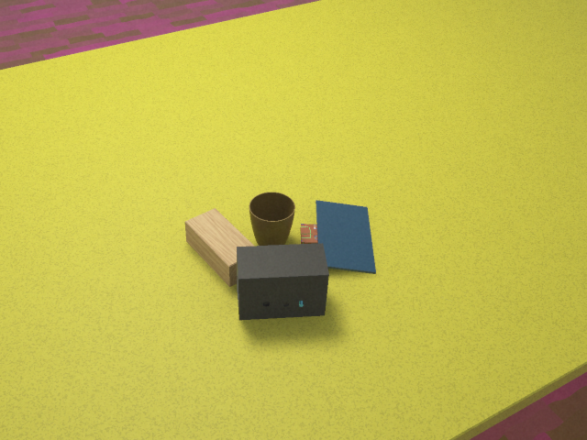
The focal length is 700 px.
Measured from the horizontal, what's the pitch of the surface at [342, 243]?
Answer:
~8 deg.
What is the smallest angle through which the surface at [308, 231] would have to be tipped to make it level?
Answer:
~0 deg.
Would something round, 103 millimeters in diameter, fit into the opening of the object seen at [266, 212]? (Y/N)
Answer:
N.
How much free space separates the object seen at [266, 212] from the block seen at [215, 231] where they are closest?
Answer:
~25 millimeters.
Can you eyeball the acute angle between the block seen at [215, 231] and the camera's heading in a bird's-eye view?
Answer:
~40 deg.
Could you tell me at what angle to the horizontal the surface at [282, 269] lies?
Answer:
~0 deg.
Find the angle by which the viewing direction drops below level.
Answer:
~41 deg.
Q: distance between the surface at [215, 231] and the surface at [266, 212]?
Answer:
~101 millimeters.
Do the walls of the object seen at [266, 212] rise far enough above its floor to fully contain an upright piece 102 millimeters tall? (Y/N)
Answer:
N.
